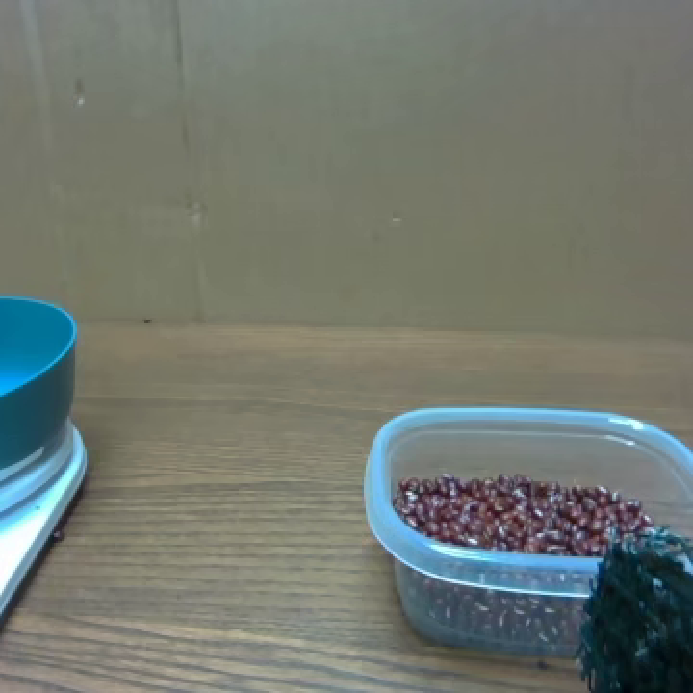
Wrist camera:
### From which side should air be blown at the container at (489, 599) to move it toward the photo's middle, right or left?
Right

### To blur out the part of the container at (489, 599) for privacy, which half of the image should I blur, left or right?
Right

